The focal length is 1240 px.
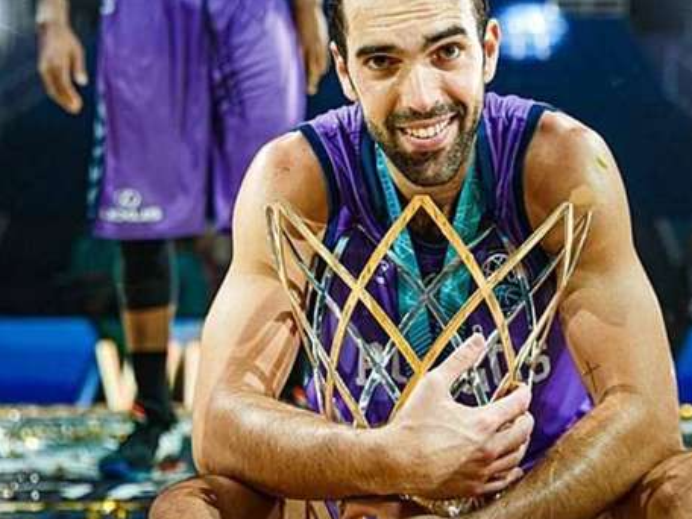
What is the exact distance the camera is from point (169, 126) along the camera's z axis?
2.65 meters

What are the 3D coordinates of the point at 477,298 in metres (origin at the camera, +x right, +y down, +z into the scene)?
(0.13, 0.04, 1.24)

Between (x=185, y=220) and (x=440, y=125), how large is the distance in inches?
53.3

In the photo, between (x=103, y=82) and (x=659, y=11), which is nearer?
(x=103, y=82)

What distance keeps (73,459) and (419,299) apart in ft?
5.17

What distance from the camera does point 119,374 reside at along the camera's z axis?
4441mm

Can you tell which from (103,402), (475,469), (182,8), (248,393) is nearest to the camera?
(475,469)

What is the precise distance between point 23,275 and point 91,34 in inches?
38.3

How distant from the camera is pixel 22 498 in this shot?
2313 millimetres

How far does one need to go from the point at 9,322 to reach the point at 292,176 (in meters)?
3.14

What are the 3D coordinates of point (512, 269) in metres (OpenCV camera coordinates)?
(0.19, 0.01, 1.38)

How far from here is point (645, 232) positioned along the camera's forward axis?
160 inches

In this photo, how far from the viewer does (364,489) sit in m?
1.25

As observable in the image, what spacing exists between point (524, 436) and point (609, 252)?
0.29m

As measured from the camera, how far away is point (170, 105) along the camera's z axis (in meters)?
2.65

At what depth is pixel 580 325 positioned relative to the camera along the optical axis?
55.6 inches

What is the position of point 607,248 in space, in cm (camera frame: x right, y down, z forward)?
(30, -1, 142)

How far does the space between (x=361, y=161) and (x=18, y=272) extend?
3.63 meters

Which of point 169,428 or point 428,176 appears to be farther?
point 169,428

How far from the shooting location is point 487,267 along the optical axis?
1515 millimetres

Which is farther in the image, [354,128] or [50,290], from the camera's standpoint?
[50,290]

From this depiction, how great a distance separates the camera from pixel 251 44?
2.66 m

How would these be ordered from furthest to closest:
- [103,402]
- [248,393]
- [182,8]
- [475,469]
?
1. [103,402]
2. [182,8]
3. [248,393]
4. [475,469]
